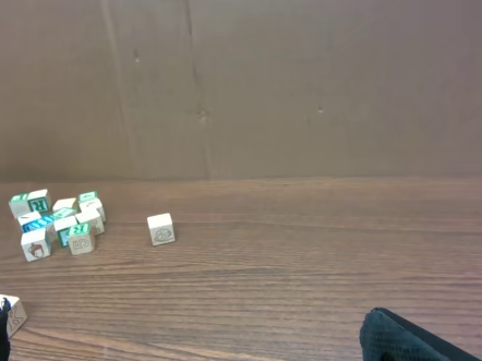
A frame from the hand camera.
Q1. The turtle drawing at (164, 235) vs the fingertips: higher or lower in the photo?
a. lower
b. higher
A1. b. higher

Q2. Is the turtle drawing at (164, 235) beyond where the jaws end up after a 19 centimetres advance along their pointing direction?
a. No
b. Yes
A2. b. Yes

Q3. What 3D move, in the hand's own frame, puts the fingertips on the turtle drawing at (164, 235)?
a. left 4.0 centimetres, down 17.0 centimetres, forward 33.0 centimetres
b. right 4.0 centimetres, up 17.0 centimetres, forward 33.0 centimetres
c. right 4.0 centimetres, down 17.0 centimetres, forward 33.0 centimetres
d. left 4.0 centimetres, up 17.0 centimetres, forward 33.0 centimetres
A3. a. left 4.0 centimetres, down 17.0 centimetres, forward 33.0 centimetres

